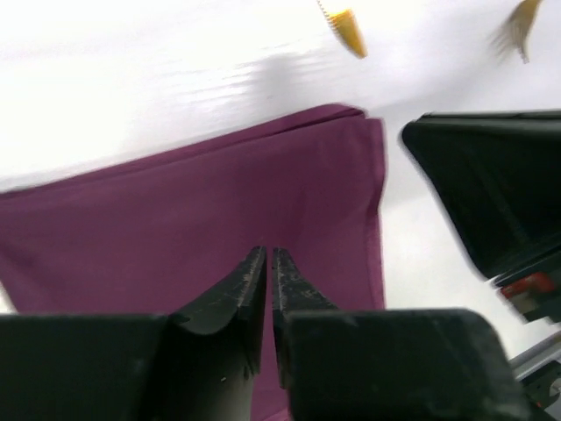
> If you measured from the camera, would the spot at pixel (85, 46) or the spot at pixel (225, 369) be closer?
spot at pixel (225, 369)
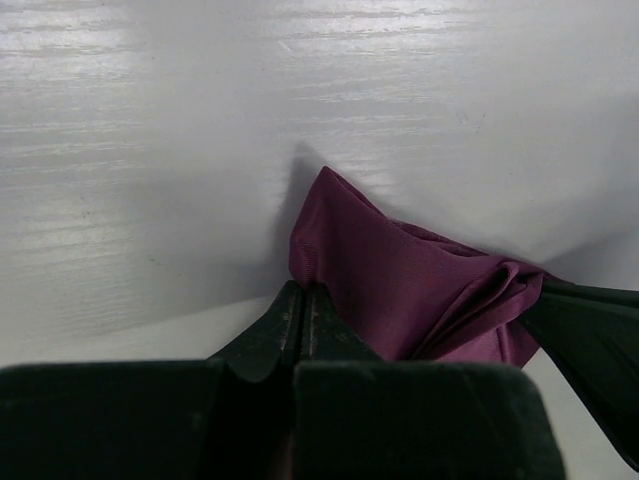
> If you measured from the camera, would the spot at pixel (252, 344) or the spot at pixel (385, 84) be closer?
spot at pixel (252, 344)
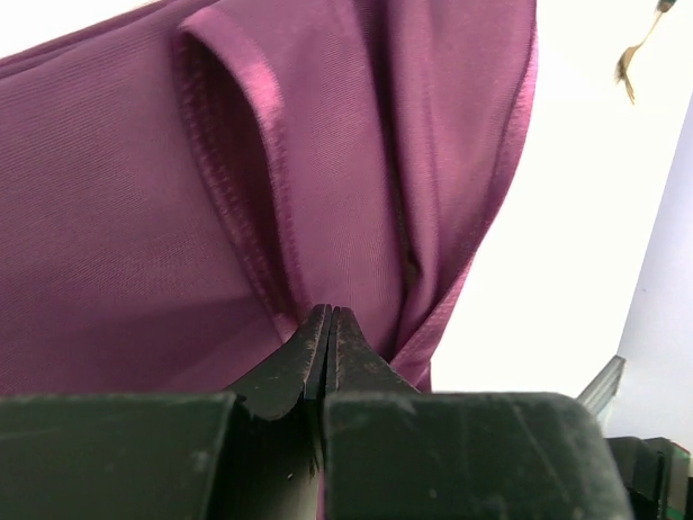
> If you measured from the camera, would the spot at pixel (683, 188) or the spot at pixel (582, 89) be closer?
spot at pixel (582, 89)
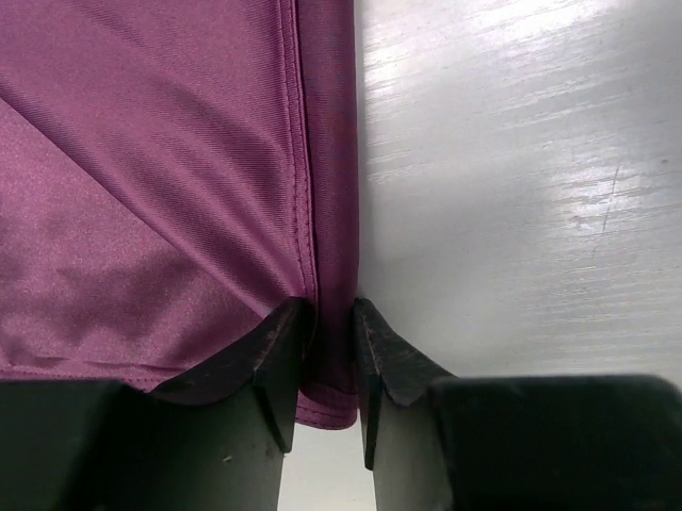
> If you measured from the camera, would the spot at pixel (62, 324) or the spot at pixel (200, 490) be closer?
spot at pixel (200, 490)
